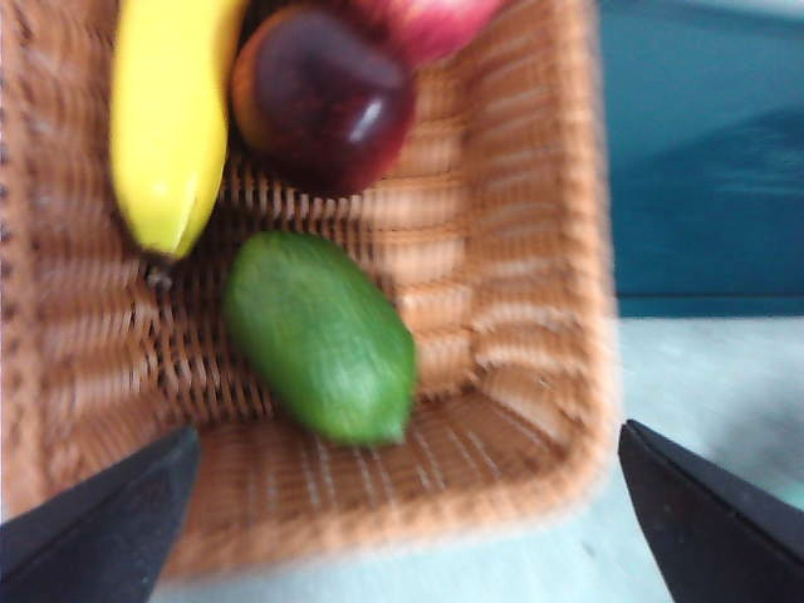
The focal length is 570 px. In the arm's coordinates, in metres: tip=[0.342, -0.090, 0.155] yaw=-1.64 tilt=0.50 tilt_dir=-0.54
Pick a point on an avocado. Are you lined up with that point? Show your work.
Avocado: pixel (320, 337)
Where the gripper would land: (362, 406)
Offset right in the picture ≈ -0.014 m
Offset up in the picture ≈ 0.023 m
Picture right, in the arm's axes = (cos(yaw), sin(yaw)) = (cos(-1.64), sin(-1.64)) = (-0.069, -0.998)
Picture up, in the arm's axes = (-sin(yaw), cos(yaw)) = (0.998, -0.069)
Move = offset right × picture right + offset up × picture up = -0.014 × (-0.069, -0.998) + 0.023 × (0.998, -0.069) = (0.024, 0.012) m
New position = tip + move = (0.342, -0.090) + (0.024, 0.012) = (0.366, -0.078) m
Distance to move = √(0.024² + 0.012²) = 0.027 m
Lined up (within 0.02 m)? 0.027 ≥ 0.02, so no
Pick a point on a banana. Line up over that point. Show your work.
Banana: pixel (170, 113)
Where the gripper would land: (362, 406)
Offset right in the picture ≈ -0.064 m
Offset up in the picture ≈ 0.099 m
Picture right, in the arm's axes = (cos(yaw), sin(yaw)) = (cos(-1.64), sin(-1.64)) = (-0.069, -0.998)
Picture up, in the arm's axes = (-sin(yaw), cos(yaw)) = (0.998, -0.069)
Move = offset right × picture right + offset up × picture up = -0.064 × (-0.069, -0.998) + 0.099 × (0.998, -0.069) = (0.103, 0.057) m
New position = tip + move = (0.342, -0.090) + (0.103, 0.057) = (0.445, -0.033) m
Distance to move = √(0.103² + 0.057²) = 0.118 m
Lined up before moving (within 0.02 m)? 0.118 ≥ 0.02, so no
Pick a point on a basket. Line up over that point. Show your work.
Basket: pixel (503, 315)
Where the gripper would land: (362, 406)
Offset right in the picture ≈ 0.064 m
Offset up in the picture ≈ 0.032 m
Picture right, in the arm's axes = (cos(yaw), sin(yaw)) = (cos(-1.64), sin(-1.64)) = (-0.069, -0.998)
Picture up, in the arm's axes = (-sin(yaw), cos(yaw)) = (0.998, -0.069)
Move = offset right × picture right + offset up × picture up = 0.064 × (-0.069, -0.998) + 0.032 × (0.998, -0.069) = (0.028, -0.066) m
New position = tip + move = (0.342, -0.090) + (0.028, -0.066) = (0.370, -0.156) m
Distance to move = √(0.028² + (-0.066)²) = 0.072 m
Lined up before moving (within 0.02 m)? 0.072 ≥ 0.02, so no
